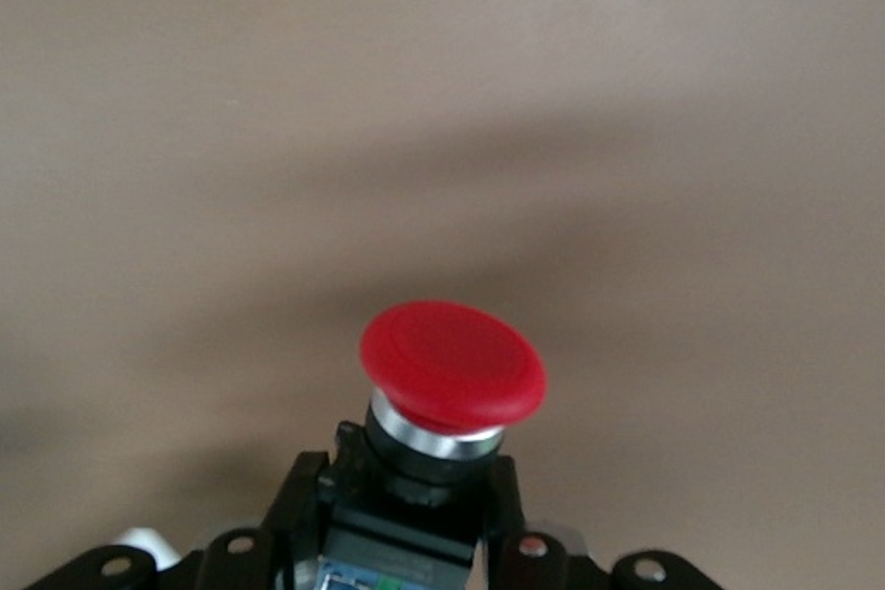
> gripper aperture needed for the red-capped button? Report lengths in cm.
3.8 centimeters
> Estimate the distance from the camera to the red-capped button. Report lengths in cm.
13.8 centimeters
